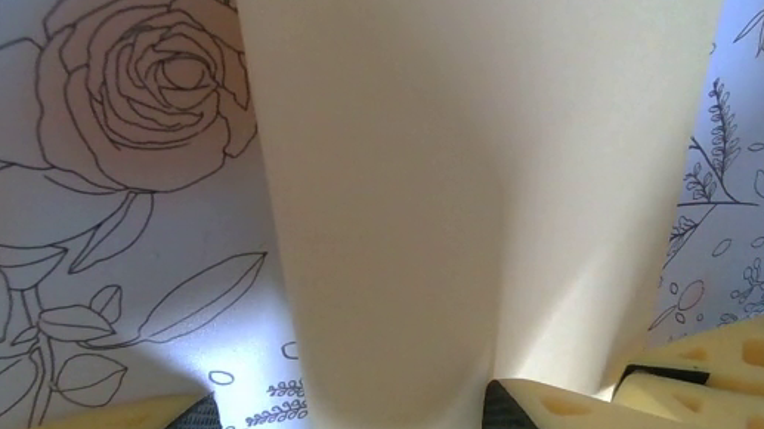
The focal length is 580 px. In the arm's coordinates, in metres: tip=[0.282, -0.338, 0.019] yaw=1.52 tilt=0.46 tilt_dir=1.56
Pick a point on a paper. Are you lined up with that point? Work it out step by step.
Paper: pixel (67, 253)
Going straight down, the gripper lands at: (329, 384)
Error right in the image ≈ -0.035 m
Error up in the image ≈ 0.035 m
Image right, in the arm's axes = (cos(yaw), sin(yaw)) = (cos(1.52), sin(1.52)) = (0.051, 0.999)
Image up, in the arm's axes = (-sin(yaw), cos(yaw)) = (-0.999, 0.051)
Move = error right × image right + error up × image up = -0.035 × (0.051, 0.999) + 0.035 × (-0.999, 0.051) = (-0.037, -0.033) m
New position = tip + move = (0.282, -0.338) + (-0.037, -0.033) = (0.245, -0.371) m
Length of the move = √((-0.037)² + (-0.033)²) = 0.050 m
Lined up (within 0.02 m)? 0.050 ≥ 0.02, so no
